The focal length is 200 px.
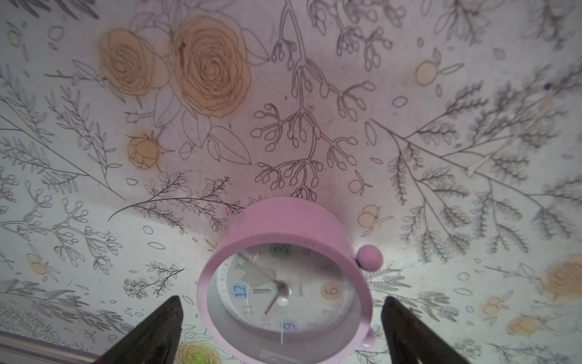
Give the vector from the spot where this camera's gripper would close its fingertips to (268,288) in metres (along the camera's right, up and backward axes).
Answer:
(-0.008, 0.001, -0.013)

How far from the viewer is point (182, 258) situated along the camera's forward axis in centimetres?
13.7

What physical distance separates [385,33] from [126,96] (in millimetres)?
126

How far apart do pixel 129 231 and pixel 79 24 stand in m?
0.106

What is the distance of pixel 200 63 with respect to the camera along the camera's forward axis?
96 mm

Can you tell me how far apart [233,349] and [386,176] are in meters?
0.119

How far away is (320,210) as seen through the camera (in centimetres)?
10.9

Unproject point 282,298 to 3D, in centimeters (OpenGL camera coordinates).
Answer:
(-0.1, -5.3, -10.6)

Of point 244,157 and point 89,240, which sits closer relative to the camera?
point 244,157

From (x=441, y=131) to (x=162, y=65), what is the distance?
13.6 centimetres

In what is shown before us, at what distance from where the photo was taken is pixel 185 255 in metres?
0.136

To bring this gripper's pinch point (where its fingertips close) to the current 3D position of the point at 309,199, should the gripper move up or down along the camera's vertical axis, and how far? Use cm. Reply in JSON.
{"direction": "up", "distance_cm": 4.5}

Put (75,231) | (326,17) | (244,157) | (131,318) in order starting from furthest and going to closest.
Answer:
1. (131,318)
2. (75,231)
3. (244,157)
4. (326,17)

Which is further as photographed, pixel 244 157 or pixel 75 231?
pixel 75 231

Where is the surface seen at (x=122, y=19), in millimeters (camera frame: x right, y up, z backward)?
(-73, 72, -92)

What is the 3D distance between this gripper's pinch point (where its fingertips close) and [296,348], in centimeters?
3.9

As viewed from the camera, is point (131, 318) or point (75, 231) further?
point (131, 318)

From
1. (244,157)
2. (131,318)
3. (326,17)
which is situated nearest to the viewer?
(326,17)

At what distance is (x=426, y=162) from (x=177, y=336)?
141 mm

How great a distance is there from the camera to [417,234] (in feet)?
0.381

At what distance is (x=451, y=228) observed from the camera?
0.372 feet

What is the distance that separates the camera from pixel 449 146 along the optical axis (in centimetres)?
9.9

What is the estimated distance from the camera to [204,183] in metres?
0.117

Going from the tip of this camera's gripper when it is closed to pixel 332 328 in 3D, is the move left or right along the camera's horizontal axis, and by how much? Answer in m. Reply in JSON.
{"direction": "right", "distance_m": 0.026}

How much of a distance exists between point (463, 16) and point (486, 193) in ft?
0.254

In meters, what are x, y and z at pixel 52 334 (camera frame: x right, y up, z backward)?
(-0.206, -0.121, -0.180)

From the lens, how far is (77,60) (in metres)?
0.100
